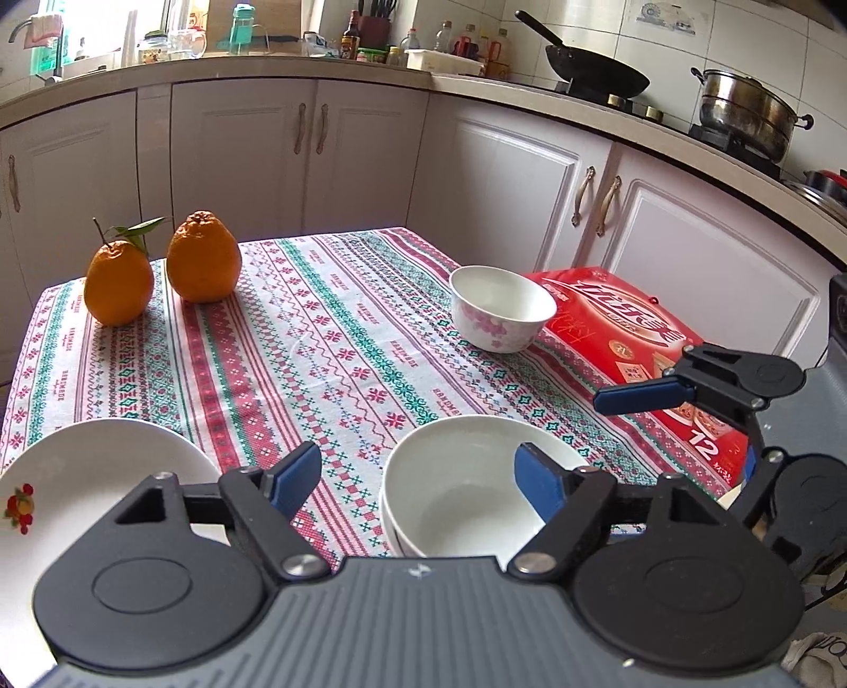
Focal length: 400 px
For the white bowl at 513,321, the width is 0.09 m.
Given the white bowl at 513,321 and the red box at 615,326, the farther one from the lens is the red box.
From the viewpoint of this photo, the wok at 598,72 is 0.74 m away.
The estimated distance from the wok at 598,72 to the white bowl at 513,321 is 0.89 m.
